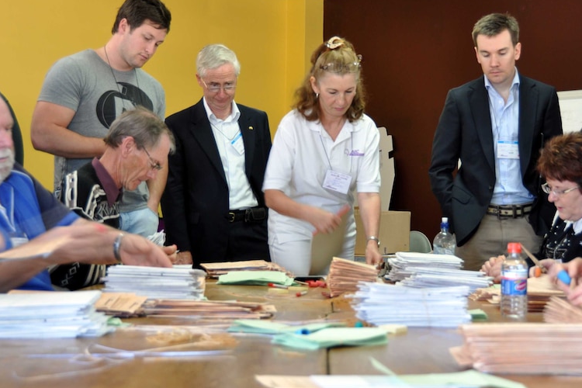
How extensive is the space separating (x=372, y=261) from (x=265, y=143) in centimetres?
138

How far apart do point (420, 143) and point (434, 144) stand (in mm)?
3005

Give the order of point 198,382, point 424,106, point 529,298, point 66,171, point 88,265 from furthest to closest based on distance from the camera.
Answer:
point 424,106 > point 66,171 > point 88,265 > point 529,298 > point 198,382

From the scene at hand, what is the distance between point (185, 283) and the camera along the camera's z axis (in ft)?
7.87

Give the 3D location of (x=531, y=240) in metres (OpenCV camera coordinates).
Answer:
(1.20, 0.23, 3.86)

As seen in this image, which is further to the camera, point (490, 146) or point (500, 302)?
point (490, 146)

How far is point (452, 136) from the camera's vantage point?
4.11m

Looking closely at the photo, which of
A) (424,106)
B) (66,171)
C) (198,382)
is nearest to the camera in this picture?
(198,382)

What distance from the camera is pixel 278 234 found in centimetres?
365

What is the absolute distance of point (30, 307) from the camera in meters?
1.83

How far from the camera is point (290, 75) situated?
26.1 feet

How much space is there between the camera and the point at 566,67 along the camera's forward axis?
6.20 m

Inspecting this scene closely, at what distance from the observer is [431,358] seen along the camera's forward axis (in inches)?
65.0

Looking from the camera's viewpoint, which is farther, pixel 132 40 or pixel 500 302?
pixel 132 40

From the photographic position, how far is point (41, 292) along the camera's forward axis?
6.82 ft

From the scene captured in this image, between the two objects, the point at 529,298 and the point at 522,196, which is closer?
the point at 529,298

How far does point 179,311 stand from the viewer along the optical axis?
2.19 meters

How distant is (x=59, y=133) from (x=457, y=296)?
2.18 metres

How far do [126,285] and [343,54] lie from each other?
5.42 ft

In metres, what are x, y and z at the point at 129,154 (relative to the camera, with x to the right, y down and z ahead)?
(-0.65, -0.16, 3.09)

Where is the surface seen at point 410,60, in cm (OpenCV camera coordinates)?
(114, -126, 731)

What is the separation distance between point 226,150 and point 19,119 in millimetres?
2431

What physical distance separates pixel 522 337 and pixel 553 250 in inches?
76.2
